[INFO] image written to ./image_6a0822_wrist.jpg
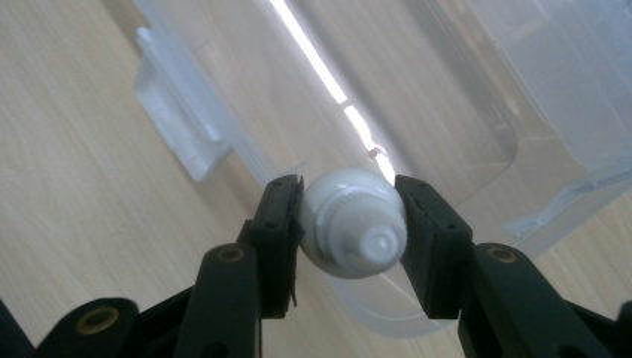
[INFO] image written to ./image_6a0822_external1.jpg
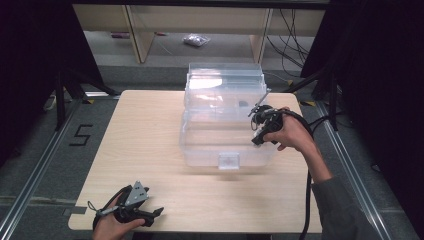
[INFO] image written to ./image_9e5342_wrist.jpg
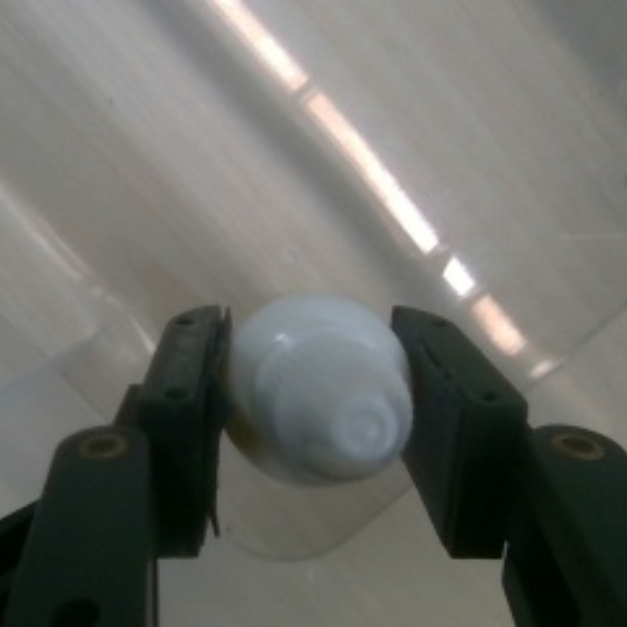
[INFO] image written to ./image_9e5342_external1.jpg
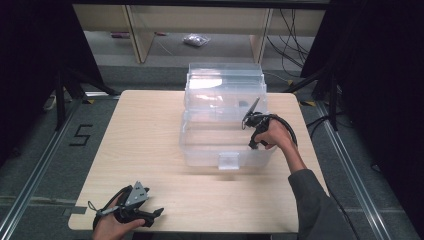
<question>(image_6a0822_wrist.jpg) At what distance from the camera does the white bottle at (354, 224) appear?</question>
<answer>approx. 7.7 centimeters</answer>
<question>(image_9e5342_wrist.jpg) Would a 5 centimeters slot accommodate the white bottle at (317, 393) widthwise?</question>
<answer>yes</answer>
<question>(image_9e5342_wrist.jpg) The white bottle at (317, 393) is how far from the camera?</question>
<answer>approx. 7.7 centimeters</answer>
